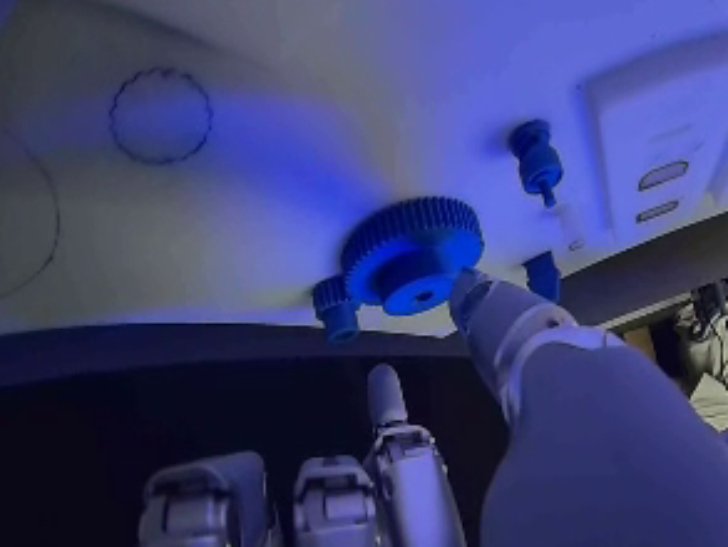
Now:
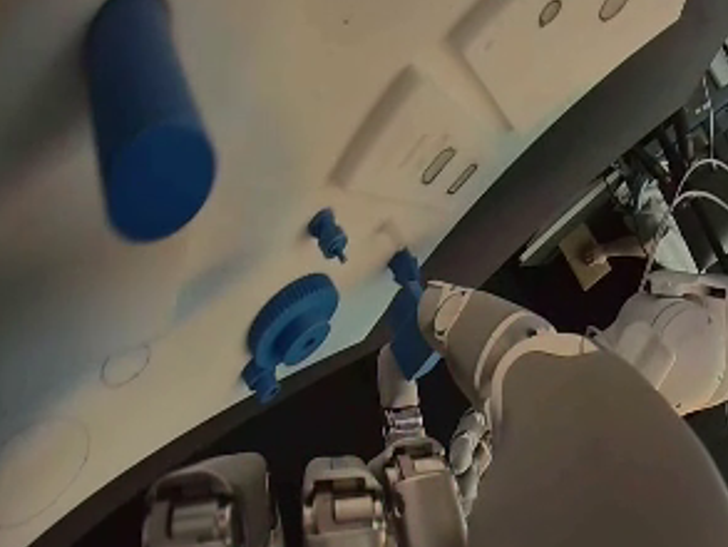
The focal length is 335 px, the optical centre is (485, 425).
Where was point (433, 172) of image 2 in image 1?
[653, 180]
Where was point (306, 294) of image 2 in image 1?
[447, 226]
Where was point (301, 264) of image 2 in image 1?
[467, 182]
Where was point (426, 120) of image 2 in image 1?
[707, 109]
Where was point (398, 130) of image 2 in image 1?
[689, 93]
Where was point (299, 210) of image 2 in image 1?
[528, 92]
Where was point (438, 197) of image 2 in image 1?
[627, 215]
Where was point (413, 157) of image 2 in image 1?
[662, 143]
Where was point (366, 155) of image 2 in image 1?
[648, 89]
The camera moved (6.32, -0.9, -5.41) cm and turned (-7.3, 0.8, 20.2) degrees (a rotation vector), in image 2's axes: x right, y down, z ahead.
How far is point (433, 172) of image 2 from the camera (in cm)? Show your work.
Match in image 1: (653, 180)
Lens distortion: too large to triangulate
Depth ≈ 16.2 cm
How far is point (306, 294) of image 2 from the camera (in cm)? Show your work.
Match in image 1: (447, 226)
Lens distortion: too large to triangulate
Depth ≈ 16.4 cm
